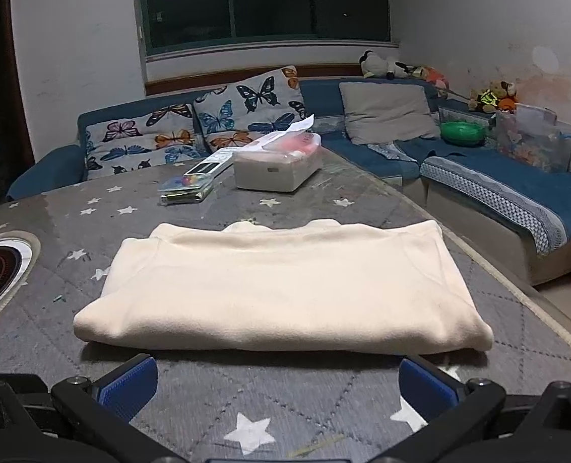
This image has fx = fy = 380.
Query: From where this photo was taken, how far away is the blue sofa at 505,185? Round it.
Result: 137 cm, roughly.
Query: Checking: how far is the spot at 264,194 from my camera right now? Round it.
Result: Its depth is about 49 cm.
Query: Estimate depth: the spot at 370,56. Round it.
Result: 231 cm or so.
Query: What is the Euclidean distance between the spot at 216,215 and the blue sofa at 505,185? Round it.
Result: Around 138 cm, point to point.
Query: Camera-to-spot at 488,61 range? Round it.
Result: Around 200 cm.
